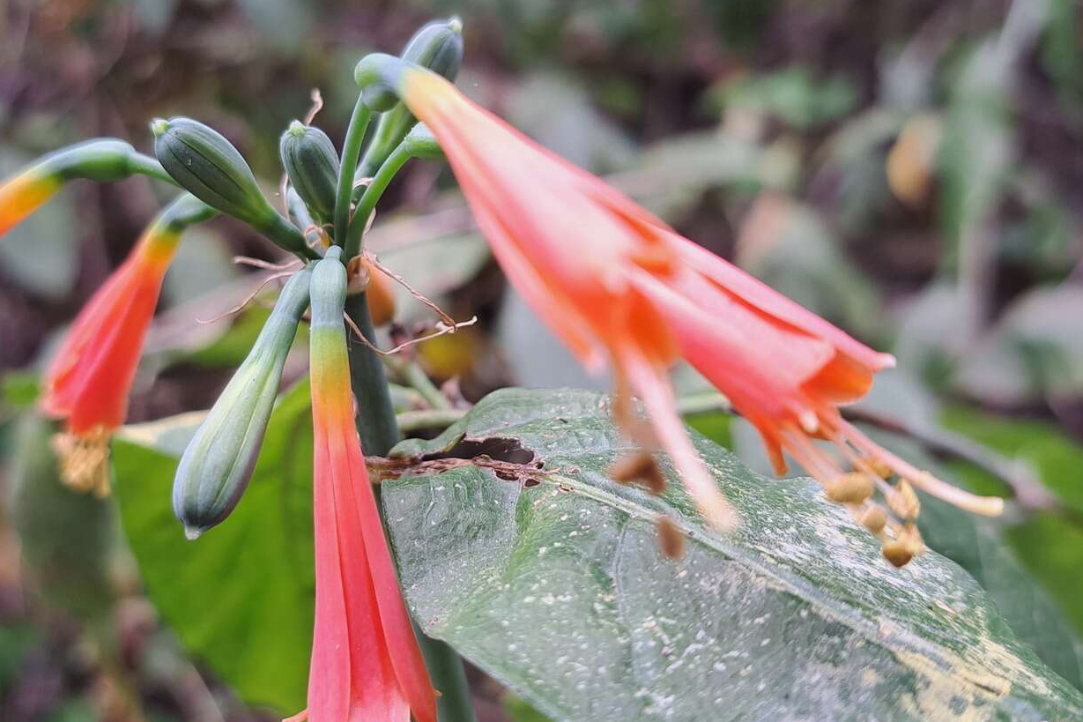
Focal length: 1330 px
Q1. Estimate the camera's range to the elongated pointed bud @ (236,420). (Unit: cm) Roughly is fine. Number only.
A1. 10

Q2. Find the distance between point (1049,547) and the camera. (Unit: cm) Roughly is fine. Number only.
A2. 15

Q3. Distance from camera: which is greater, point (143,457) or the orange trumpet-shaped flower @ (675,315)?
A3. point (143,457)

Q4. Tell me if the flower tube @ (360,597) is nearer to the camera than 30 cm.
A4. yes

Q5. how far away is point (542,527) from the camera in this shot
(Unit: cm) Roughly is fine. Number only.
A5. 10

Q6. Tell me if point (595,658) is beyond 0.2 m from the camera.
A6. no

